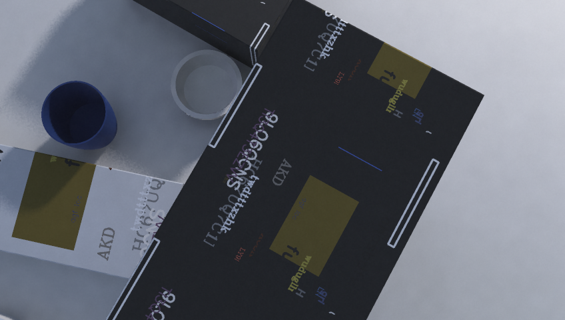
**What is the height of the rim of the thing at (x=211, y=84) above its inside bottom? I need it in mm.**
15 millimeters

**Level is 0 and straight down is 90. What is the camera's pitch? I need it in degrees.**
81°

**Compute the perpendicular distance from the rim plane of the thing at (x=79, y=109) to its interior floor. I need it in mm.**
44 millimeters

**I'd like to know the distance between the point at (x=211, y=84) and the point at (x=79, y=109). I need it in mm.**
103 millimeters

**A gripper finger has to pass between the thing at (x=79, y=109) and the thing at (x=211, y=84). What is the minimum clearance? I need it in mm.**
45 millimeters

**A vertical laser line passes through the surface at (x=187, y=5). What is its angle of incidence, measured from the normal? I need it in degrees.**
0°

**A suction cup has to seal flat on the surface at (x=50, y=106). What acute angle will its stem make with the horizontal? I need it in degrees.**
3°

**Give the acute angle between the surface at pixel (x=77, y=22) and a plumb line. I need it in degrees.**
90°

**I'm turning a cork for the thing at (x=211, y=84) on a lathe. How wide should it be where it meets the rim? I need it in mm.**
47 millimeters

